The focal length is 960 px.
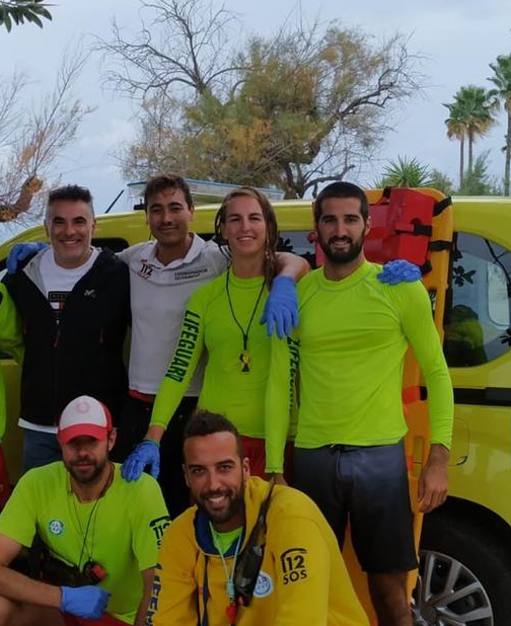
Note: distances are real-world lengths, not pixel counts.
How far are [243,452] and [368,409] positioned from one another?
0.44 m

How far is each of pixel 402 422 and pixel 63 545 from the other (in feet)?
4.20

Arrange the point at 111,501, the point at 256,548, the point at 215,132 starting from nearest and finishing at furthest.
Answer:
the point at 256,548 < the point at 111,501 < the point at 215,132

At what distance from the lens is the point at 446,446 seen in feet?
10.7

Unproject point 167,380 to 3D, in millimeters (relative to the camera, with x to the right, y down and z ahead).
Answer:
(-332, 253, 3629)

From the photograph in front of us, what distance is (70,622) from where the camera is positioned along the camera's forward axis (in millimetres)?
3504

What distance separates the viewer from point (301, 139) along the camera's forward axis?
27305 millimetres

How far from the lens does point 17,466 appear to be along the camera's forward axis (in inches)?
179

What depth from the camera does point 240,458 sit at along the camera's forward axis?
2918mm

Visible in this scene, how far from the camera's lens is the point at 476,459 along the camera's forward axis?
11.7 ft

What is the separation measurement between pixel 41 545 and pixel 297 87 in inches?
1001

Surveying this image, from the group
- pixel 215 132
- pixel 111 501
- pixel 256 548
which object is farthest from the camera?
pixel 215 132

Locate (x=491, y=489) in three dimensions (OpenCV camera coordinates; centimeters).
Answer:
(83, 62, 354)

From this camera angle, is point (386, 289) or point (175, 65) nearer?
point (386, 289)

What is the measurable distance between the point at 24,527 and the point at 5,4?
3120mm

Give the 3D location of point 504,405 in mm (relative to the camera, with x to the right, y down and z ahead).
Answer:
(870, 324, 3522)

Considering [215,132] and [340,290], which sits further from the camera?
[215,132]

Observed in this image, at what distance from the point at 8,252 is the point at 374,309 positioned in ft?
6.43

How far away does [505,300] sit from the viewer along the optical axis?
3.57 metres

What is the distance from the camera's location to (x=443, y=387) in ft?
10.7

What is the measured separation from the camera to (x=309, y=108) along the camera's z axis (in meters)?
28.0

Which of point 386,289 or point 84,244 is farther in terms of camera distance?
point 84,244

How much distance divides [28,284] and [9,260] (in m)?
0.16
